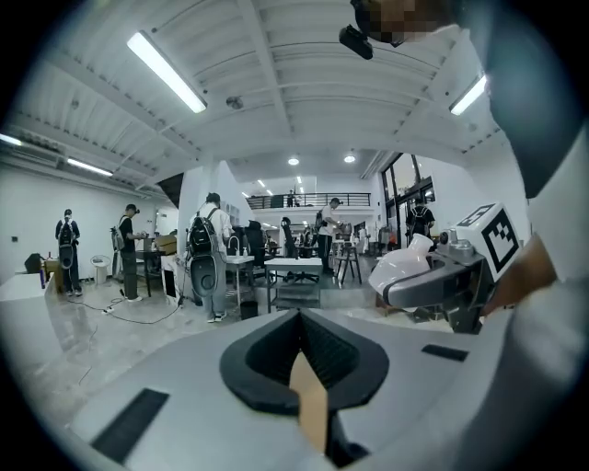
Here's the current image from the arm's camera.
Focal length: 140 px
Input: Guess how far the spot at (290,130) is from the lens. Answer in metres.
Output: ~1.771 metres.
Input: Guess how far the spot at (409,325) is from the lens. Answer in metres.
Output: ~1.218 metres.
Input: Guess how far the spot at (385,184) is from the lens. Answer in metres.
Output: ~5.733 metres.
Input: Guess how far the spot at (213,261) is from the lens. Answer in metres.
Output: ~1.349 metres.
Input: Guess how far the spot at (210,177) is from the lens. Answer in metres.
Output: ~2.149 metres.
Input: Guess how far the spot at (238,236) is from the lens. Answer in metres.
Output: ~2.391 metres.
